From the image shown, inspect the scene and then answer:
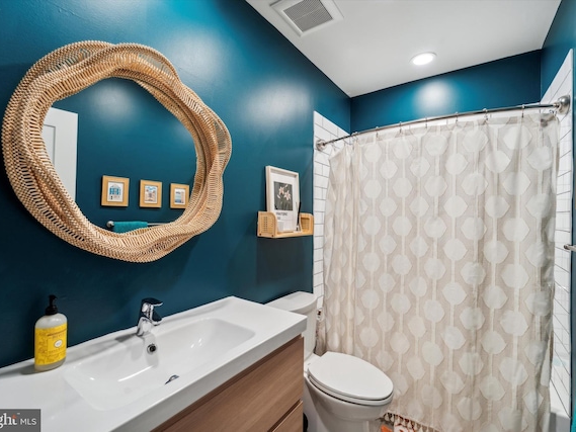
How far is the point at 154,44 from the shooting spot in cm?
107

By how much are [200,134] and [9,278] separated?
0.78 metres

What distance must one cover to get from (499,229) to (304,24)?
5.21 feet

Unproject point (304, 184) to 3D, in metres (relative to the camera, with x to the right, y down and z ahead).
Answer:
(0.12, -0.23, 1.97)

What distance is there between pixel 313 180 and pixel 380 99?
3.59 ft

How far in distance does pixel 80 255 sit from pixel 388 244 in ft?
4.87

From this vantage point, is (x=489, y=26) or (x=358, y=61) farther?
(x=358, y=61)

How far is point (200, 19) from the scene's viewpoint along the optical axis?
1238 millimetres

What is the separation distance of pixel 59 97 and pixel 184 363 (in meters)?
0.94

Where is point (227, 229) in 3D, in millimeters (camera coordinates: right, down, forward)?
(-308, 67, 1357)

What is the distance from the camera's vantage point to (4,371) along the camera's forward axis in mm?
712

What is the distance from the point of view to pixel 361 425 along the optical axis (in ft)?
4.22

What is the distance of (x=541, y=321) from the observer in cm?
123

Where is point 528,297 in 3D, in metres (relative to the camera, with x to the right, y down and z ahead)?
(1.17, 0.40, 1.25)

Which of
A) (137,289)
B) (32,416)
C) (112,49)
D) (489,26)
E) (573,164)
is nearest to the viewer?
(32,416)

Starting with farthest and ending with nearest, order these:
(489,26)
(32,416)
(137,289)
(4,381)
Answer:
(489,26), (137,289), (4,381), (32,416)

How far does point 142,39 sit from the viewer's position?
3.39ft

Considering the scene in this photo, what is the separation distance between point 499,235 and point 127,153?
173 cm

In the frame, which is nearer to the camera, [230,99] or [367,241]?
[230,99]

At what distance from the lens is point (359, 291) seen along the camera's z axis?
67.1 inches

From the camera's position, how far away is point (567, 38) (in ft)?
4.24

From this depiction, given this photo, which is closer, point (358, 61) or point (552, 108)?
point (552, 108)

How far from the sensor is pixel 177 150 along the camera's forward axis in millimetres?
1145
